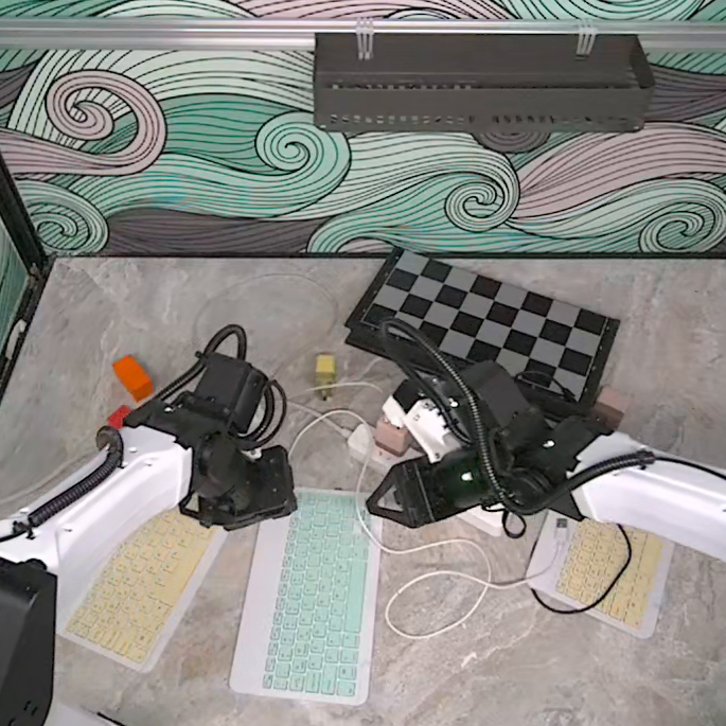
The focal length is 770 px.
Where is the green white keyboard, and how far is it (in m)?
(307, 632), 0.855 m
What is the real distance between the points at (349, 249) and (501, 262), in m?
0.250
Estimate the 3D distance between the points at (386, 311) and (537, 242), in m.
0.311
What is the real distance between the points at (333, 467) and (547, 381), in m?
0.309
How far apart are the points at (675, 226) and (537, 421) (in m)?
0.679
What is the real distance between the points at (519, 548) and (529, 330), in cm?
31.7
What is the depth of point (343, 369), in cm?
109.6
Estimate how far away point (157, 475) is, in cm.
58.5
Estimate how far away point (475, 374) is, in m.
0.728
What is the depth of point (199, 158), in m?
1.152
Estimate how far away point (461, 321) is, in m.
1.105
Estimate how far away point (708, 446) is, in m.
1.024
